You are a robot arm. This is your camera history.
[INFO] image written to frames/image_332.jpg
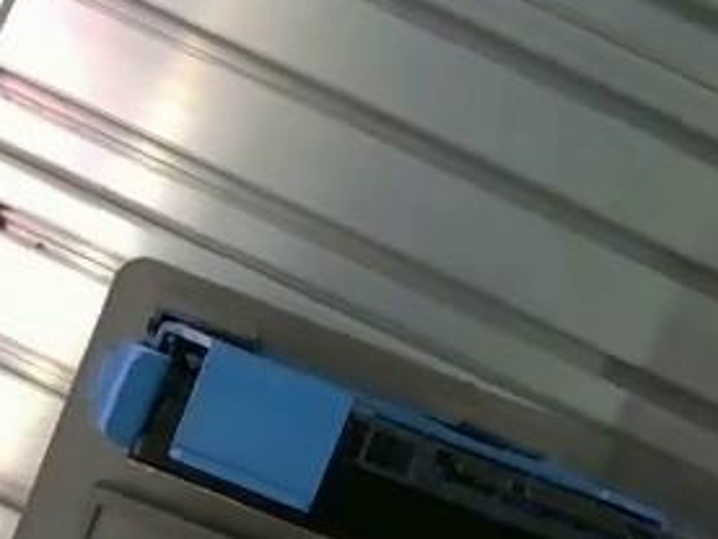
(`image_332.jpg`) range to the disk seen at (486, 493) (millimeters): 185
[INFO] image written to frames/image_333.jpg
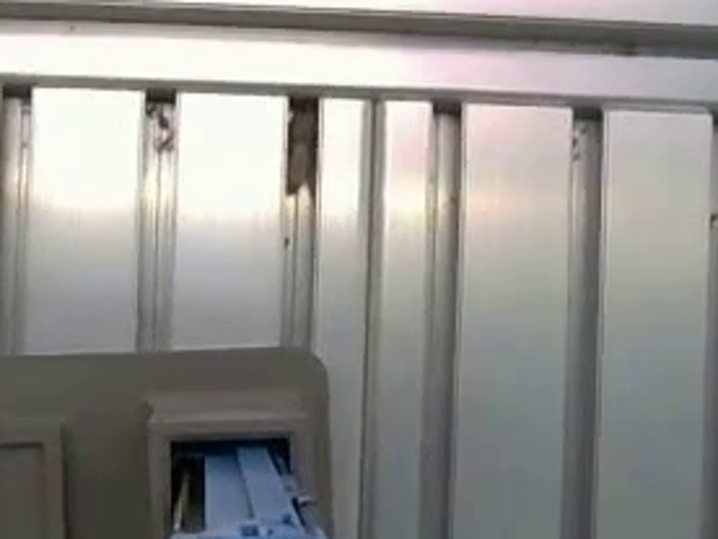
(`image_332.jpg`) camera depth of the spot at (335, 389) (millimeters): 177
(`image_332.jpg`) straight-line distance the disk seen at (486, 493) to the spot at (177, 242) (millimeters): 175
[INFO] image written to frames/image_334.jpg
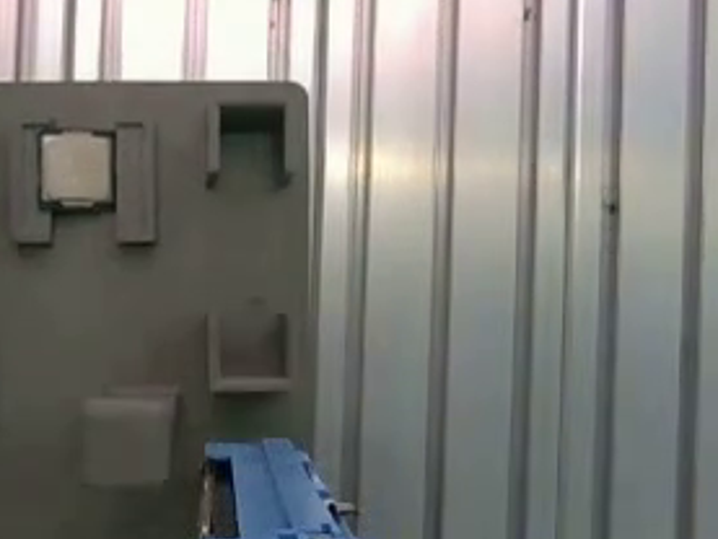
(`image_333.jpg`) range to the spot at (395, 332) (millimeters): 291
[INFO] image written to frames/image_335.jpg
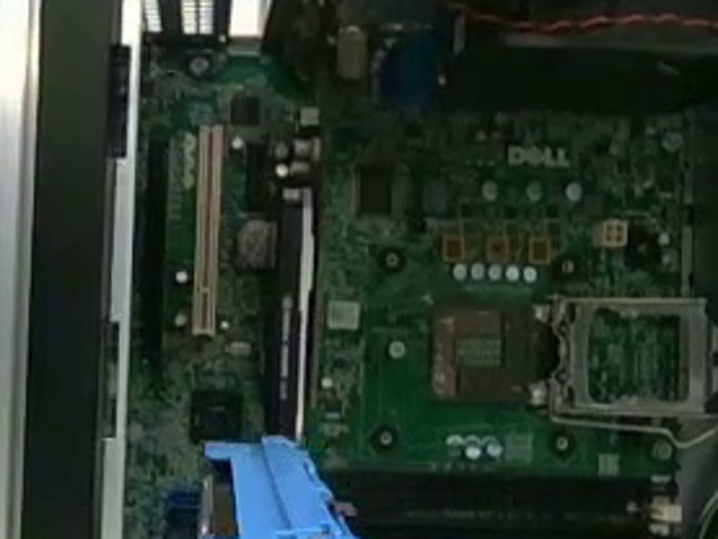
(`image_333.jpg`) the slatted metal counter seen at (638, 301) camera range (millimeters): 302
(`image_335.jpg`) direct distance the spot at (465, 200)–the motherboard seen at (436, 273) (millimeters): 33
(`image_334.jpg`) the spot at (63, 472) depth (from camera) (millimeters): 459
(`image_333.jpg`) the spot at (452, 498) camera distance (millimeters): 292
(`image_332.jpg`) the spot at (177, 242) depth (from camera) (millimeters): 332
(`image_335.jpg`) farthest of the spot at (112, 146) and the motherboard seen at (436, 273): motherboard seen at (436, 273)
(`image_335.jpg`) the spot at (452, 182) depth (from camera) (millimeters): 445
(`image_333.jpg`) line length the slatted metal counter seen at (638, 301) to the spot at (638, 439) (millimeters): 39
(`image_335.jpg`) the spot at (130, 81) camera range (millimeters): 277
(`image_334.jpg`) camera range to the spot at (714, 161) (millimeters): 518
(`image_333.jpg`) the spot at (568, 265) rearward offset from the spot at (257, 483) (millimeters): 100
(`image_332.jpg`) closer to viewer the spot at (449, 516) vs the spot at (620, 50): spot at (449, 516)
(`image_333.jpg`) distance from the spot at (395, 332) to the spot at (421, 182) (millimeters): 43
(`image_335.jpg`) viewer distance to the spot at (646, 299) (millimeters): 437
